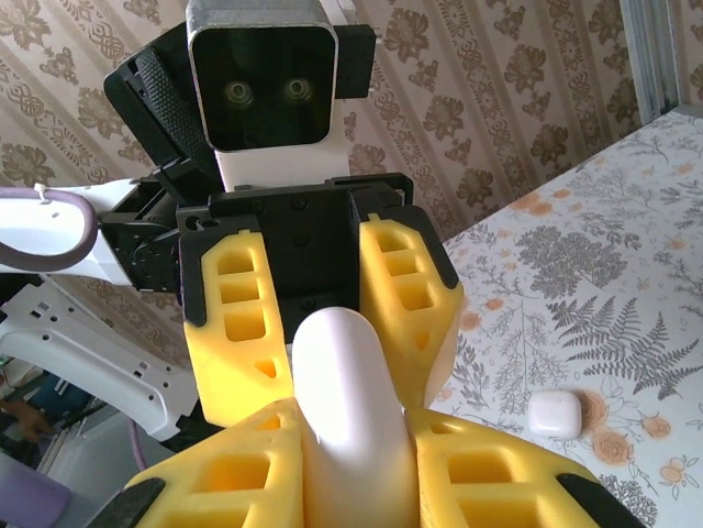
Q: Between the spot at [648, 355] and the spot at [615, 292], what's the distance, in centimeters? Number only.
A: 8.8
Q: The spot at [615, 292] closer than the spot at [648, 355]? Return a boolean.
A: false
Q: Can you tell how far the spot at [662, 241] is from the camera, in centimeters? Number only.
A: 48.2
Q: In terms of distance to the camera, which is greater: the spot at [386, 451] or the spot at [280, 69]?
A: spot at [280, 69]
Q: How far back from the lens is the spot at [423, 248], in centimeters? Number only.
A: 14.3
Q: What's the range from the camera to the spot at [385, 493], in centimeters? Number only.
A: 6.9
